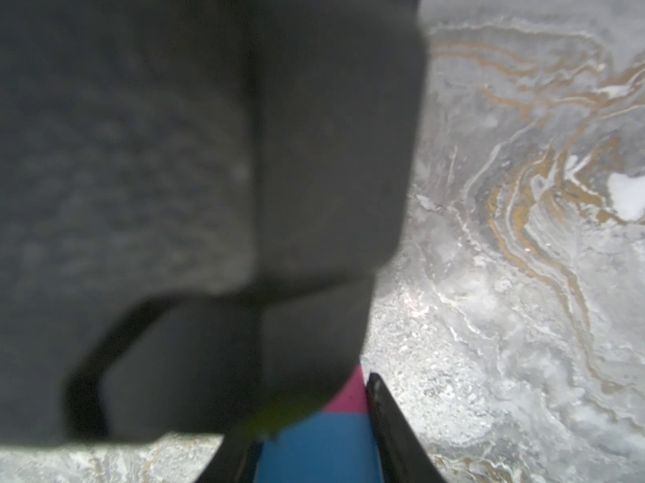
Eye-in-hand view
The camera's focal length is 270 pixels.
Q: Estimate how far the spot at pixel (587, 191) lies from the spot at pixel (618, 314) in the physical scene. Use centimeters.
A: Estimated: 5.7 centimeters.
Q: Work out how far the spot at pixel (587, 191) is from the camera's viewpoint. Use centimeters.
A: It's about 9.8 centimeters away.
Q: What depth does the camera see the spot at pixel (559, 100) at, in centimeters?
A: Estimated at 8.8 centimeters.
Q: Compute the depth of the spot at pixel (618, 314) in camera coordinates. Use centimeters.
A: The camera is 11.6 centimeters from the spot at pixel (618, 314).
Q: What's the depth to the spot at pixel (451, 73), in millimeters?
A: About 86 millimeters from the camera.
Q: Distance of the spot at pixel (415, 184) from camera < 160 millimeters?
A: yes
